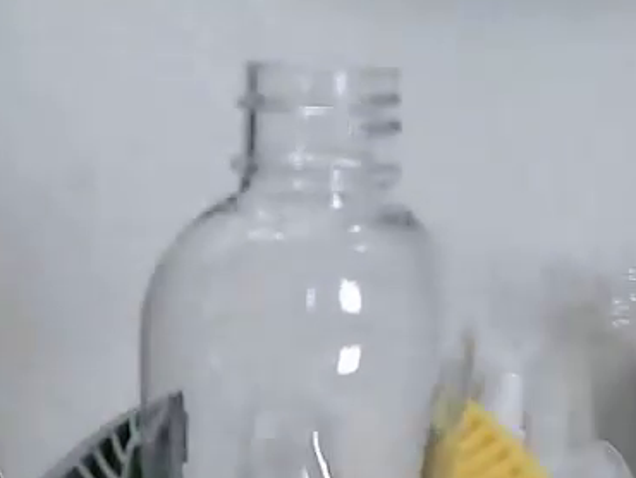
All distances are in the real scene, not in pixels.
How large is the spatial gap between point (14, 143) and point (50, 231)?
0.149ft

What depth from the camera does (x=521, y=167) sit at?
32.9 centimetres

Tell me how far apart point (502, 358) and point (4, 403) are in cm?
21.2

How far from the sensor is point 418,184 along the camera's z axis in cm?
33.0

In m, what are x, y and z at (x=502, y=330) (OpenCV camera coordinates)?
(0.074, 0.037, 0.317)

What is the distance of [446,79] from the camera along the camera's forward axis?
0.34 metres

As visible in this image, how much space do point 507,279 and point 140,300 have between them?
0.504ft

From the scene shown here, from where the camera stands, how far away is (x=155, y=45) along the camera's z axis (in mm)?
353

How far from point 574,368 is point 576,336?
0.01 m

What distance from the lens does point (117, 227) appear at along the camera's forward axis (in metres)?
0.34

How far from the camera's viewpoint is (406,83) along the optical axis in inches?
13.37

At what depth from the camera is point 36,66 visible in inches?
14.03

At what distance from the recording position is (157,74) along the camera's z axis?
0.35 metres

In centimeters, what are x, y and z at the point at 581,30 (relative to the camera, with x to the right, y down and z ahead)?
(10.7, -8.5, 33.7)

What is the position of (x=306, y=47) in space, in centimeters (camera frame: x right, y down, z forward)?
(-0.5, -8.3, 34.6)

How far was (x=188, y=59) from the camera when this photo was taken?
0.35 m

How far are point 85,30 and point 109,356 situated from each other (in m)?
0.15

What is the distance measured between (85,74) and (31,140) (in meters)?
0.04
